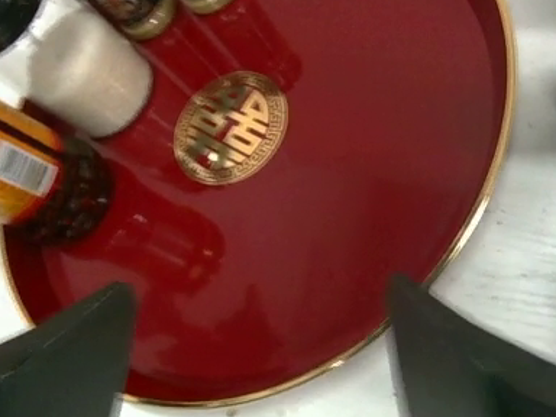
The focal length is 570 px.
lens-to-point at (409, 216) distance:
25.5 cm
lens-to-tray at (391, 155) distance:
27.0 cm
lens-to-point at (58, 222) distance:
31.5 cm
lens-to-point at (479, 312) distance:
23.4 cm
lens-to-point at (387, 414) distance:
23.5 cm
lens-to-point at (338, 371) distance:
25.0 cm
